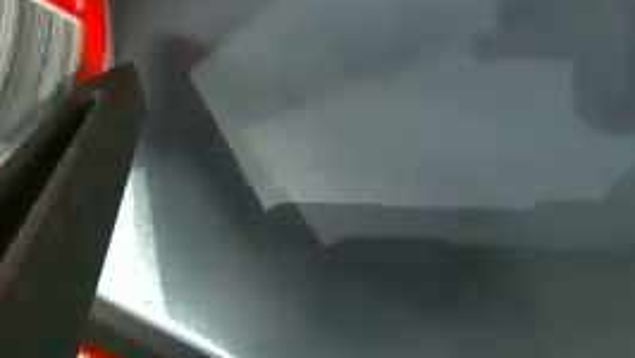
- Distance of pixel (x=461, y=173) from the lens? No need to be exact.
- 134 mm
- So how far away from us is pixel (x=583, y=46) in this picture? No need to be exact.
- 133 mm
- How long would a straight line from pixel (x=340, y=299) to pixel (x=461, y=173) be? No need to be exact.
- 30 mm
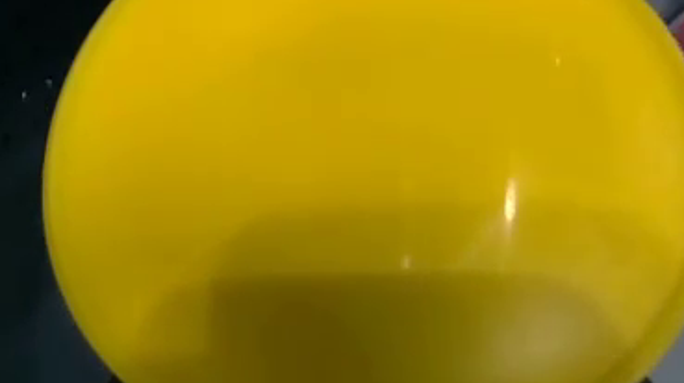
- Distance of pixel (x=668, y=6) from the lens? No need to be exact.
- 506 mm
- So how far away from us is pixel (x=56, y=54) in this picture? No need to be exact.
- 457 mm
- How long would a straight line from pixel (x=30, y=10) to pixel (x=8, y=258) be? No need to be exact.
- 184 mm
